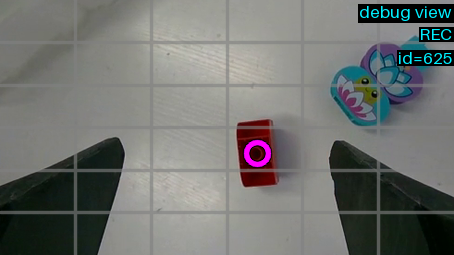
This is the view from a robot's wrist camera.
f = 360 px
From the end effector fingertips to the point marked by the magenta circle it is 7.6 inches.
